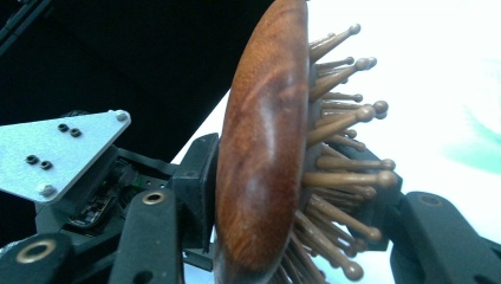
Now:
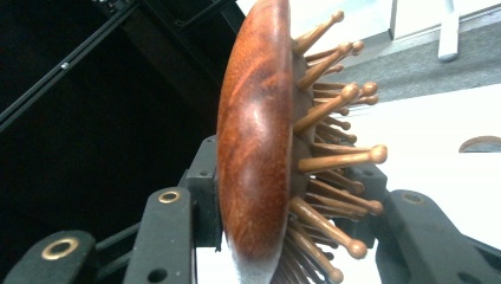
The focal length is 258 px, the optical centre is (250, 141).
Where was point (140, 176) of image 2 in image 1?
[212, 48]
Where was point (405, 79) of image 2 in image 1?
out of view
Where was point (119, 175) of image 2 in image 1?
[193, 42]
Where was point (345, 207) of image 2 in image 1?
moved
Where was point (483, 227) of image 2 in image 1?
out of view
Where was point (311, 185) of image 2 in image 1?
on the gripper
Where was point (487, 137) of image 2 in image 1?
out of view
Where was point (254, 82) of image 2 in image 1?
moved
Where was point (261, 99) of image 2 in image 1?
moved
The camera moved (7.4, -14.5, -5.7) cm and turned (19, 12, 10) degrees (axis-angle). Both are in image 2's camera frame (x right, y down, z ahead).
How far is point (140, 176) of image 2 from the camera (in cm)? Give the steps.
In image 1: (212, 48)
Lens distortion: small
Corrected for the turn = (212, 48) rotated by (-19, -12, -10) degrees = (149, 147)
Parallax in y = 147 - 176 = -29 px
Pixels from centre = 147 - 141 = 6 px
Depth = (focal length * move down - pixels from centre * move ahead) / parallax = (258 * (-14.5) - 6 * (-5.7)) / (-29) = (-3741 - (-34.2)) / (-29) = -3706.8 / (-29) = 127.8 cm
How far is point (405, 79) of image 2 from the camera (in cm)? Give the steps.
In image 1: out of view, so can't triangulate
Estimated depth: about 118.7 cm
